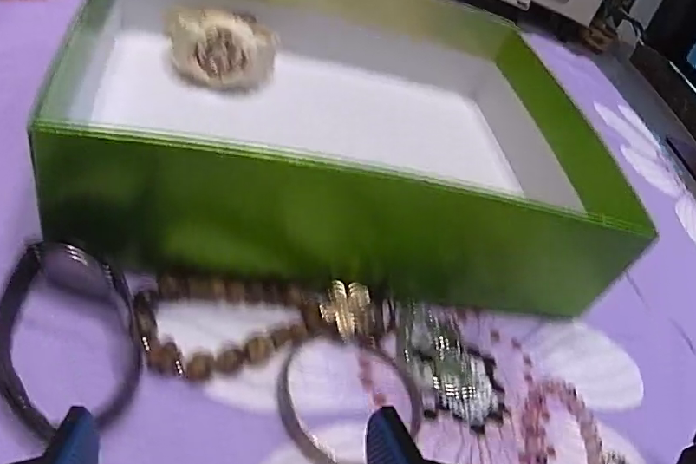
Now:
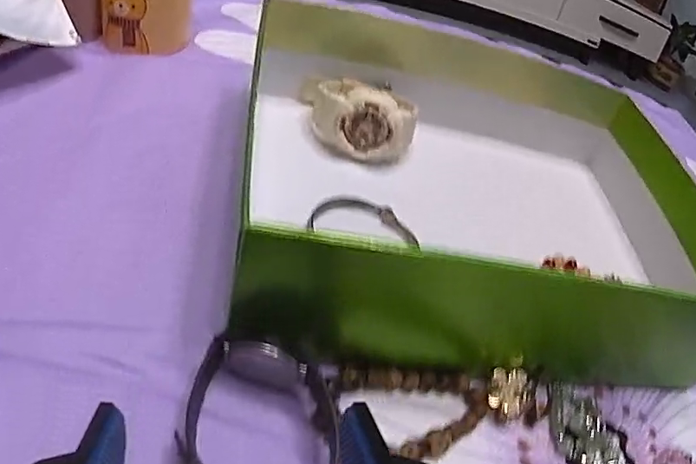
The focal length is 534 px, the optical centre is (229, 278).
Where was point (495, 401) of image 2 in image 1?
[328, 314]
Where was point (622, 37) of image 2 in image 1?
[553, 0]
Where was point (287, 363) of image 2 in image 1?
[93, 268]
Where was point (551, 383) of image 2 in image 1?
[399, 301]
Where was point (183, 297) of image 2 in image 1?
[17, 214]
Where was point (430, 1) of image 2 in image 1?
out of view
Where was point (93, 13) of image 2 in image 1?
out of view
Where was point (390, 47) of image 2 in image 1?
out of view
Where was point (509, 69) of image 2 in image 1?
out of view
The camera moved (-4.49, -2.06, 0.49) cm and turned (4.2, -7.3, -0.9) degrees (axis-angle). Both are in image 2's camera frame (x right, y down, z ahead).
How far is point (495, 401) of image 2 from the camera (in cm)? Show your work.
In image 1: (328, 314)
Lens distortion: too large to triangulate
Depth ≈ 20.1 cm
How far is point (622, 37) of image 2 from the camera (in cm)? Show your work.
In image 1: (553, 0)
Lens distortion: too large to triangulate
Depth ≈ 159.3 cm
